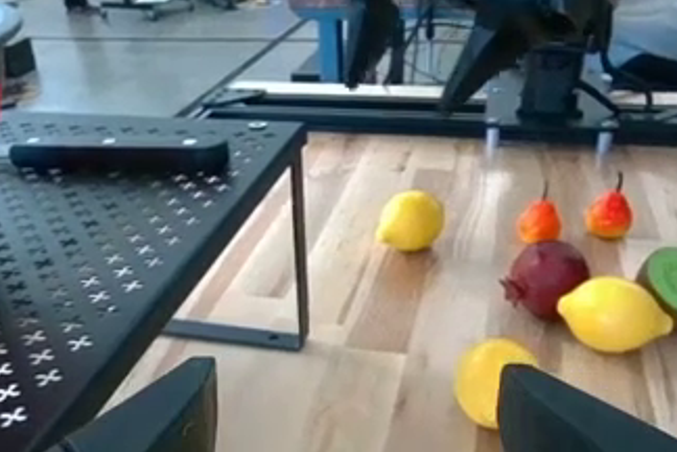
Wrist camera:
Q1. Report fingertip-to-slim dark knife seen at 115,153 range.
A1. Approximately 23.3 centimetres.

